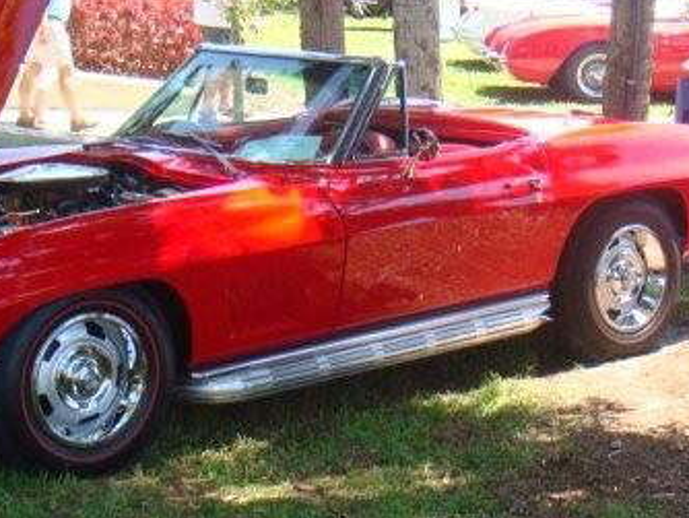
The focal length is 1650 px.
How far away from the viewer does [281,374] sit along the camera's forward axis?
5.64 metres

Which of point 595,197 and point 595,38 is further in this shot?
point 595,38

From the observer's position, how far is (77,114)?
1316cm

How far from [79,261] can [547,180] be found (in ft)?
7.11

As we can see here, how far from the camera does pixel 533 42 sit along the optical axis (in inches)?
653

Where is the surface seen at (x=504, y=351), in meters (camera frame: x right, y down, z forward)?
(0.67, 0.39, 7.07)

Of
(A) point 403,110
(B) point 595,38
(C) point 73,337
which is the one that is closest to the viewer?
(C) point 73,337

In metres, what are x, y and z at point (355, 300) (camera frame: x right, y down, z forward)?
(0.04, 0.15, 5.94)

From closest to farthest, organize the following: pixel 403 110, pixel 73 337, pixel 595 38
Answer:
1. pixel 73 337
2. pixel 403 110
3. pixel 595 38

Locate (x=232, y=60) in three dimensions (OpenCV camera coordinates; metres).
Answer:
(-0.45, -0.80, 6.63)

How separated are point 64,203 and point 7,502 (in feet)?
4.76

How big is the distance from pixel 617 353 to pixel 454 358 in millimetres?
671

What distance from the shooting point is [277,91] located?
6.41 meters

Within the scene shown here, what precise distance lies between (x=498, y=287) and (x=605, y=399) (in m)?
0.58

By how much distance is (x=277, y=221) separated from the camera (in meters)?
5.67

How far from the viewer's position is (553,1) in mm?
19877

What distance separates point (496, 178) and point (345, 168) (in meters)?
0.66

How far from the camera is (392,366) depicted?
6.44m

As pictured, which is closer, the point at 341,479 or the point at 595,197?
the point at 341,479

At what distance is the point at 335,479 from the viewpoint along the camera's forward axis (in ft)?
17.8

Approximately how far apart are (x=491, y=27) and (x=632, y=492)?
45.7 ft

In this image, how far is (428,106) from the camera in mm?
7120

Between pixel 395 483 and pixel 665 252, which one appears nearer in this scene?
pixel 395 483
